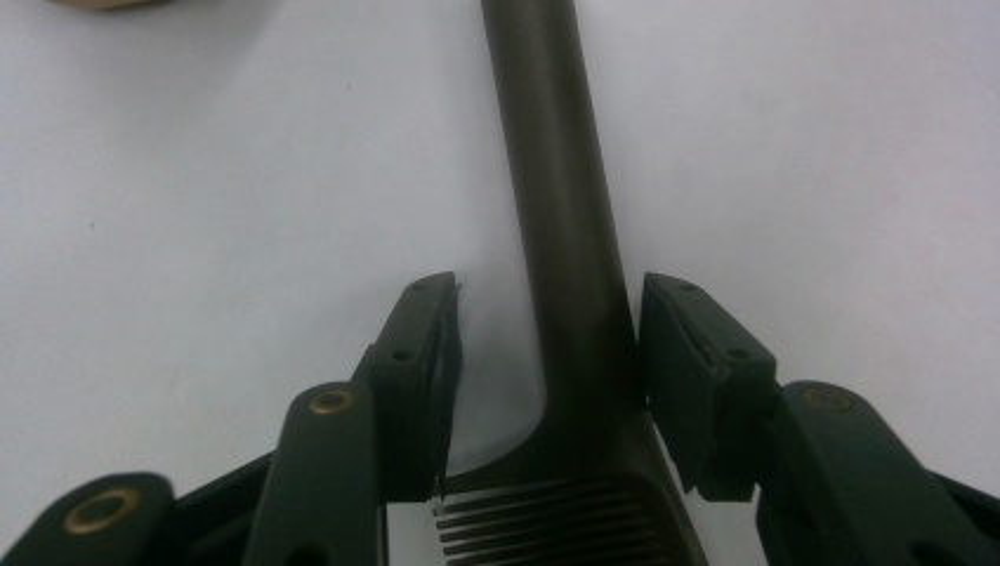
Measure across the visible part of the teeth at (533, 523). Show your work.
Real size ≈ 3.9 cm
Edge pixels: (437, 523), (647, 523)
Apparent size = 647 - 437 = 210 px
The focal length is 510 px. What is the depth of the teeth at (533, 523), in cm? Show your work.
Distance = focal length × real size / apparent size = 510 × 3.9 / 210 = 9.5 cm
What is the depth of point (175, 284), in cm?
10.9
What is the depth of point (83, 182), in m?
0.110
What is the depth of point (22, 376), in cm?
10.5
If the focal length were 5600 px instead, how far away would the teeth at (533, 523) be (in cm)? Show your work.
Distance = focal length × real size / apparent size = 5600 × 3.9 / 210 = 104.0 cm
